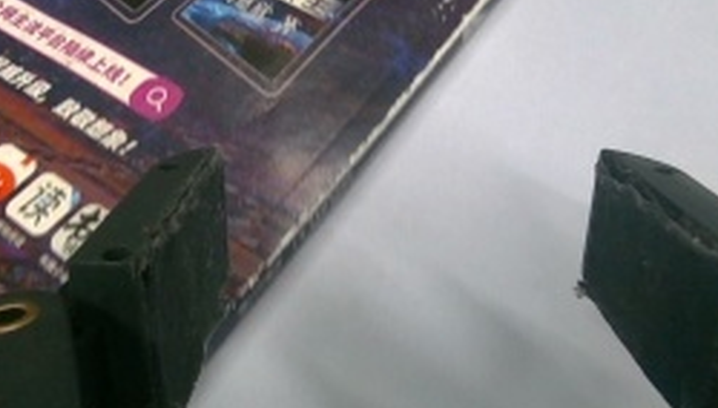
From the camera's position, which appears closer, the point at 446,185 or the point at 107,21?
the point at 446,185

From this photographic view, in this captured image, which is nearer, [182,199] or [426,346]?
[182,199]

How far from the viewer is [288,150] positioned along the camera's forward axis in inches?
5.36

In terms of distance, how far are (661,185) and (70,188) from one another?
0.115 metres

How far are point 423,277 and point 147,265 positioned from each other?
6.7 centimetres

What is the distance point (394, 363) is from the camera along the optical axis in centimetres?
11.8

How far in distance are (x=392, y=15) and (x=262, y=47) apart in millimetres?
34

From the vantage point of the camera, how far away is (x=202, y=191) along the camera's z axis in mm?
89

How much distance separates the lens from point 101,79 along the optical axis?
15.0cm

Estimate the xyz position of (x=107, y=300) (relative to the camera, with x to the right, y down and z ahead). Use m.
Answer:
(-0.028, 0.010, 0.069)

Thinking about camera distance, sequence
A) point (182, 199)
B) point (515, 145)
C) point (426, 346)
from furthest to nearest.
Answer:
point (515, 145) → point (426, 346) → point (182, 199)

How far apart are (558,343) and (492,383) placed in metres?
0.015

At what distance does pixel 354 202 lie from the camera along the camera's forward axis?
5.36 inches

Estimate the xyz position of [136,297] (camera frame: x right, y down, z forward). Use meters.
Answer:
(-0.024, 0.010, 0.069)

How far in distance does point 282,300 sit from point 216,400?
0.022 m

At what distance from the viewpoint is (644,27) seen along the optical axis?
159 mm

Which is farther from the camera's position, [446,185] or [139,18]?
[139,18]

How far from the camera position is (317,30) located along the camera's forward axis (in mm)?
155

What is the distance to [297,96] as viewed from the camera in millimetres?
144

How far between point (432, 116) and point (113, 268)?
3.74 inches

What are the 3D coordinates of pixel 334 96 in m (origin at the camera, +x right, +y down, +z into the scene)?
(-0.006, -0.025, 0.143)

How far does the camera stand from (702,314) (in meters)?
0.072

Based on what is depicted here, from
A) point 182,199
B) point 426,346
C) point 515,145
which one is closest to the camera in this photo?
point 182,199
